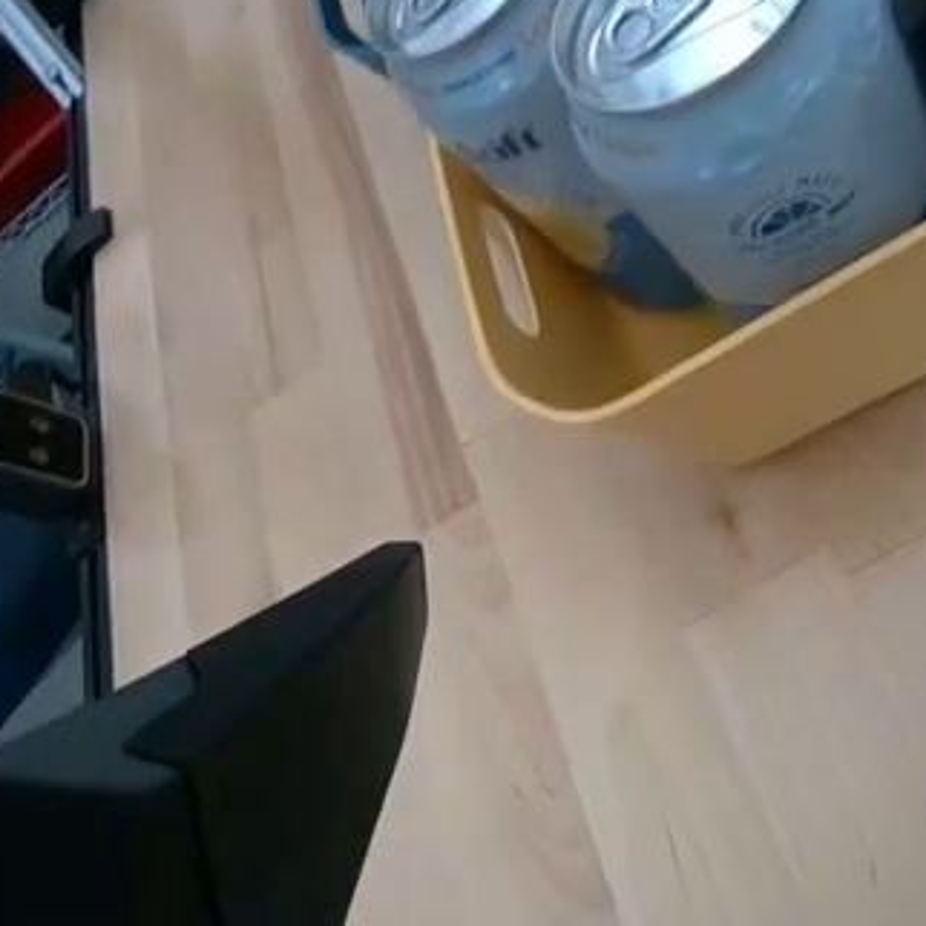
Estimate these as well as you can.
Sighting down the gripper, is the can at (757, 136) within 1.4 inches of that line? Nope
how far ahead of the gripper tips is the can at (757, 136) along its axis About 7.3 centimetres, forward only.
